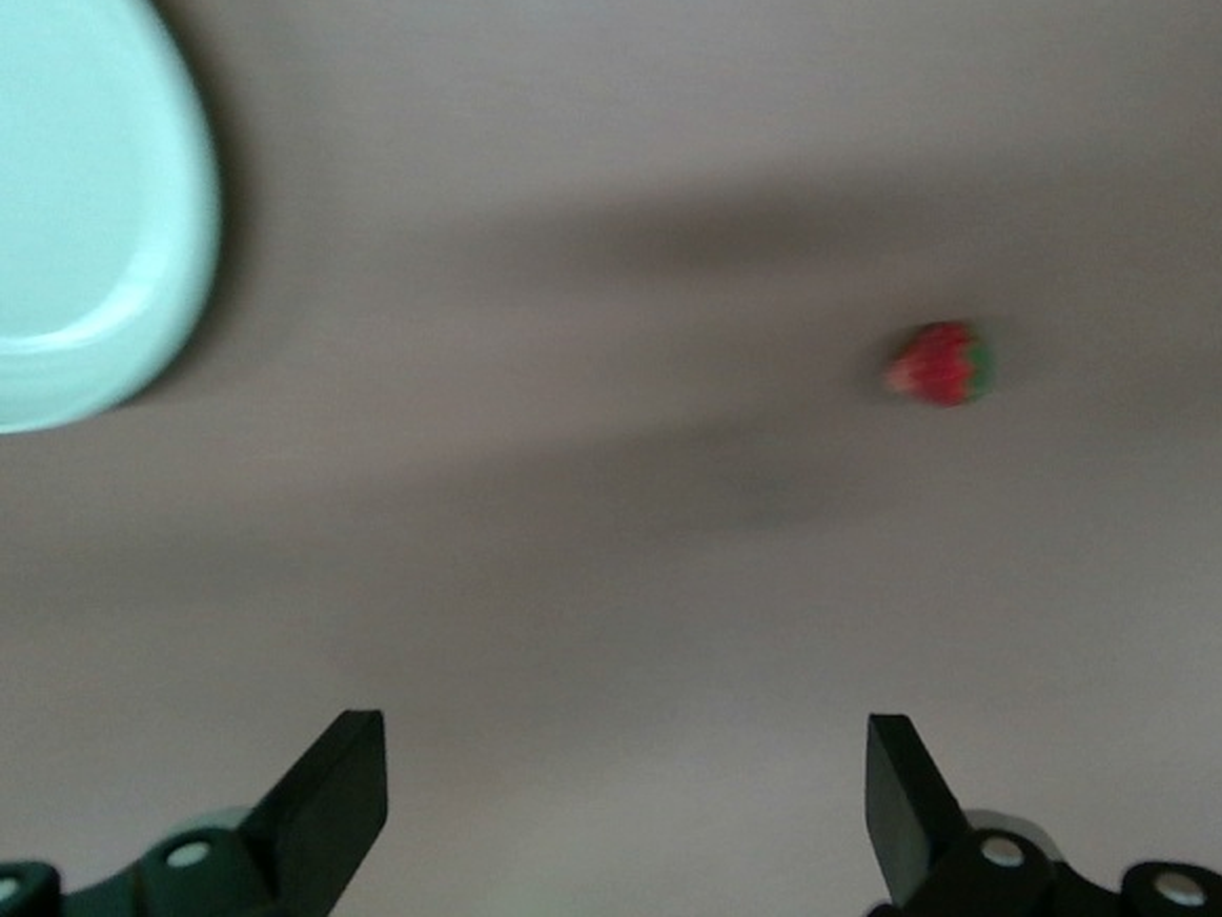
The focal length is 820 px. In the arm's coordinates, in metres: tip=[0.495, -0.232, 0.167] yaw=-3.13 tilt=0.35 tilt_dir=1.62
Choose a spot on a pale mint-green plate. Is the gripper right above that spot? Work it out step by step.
Pale mint-green plate: pixel (110, 181)
Spot straight below the gripper: (644, 394)
Error right in the picture ≈ -0.179 m
Error up in the picture ≈ 0.087 m
Picture right, in the arm's axes = (cos(yaw), sin(yaw)) = (cos(-3.13), sin(-3.13)) = (-1.000, -0.012)
Picture up, in the arm's axes = (-sin(yaw), cos(yaw)) = (0.012, -1.000)
Move = error right × picture right + error up × picture up = -0.179 × (-1.000, -0.012) + 0.087 × (0.012, -1.000) = (0.180, -0.085) m
New position = tip + move = (0.495, -0.232) + (0.180, -0.085) = (0.675, -0.317) m
Distance to move = √(0.180² + (-0.085)²) = 0.199 m
Lined up (within 0.02 m)? 0.199 ≥ 0.02, so no
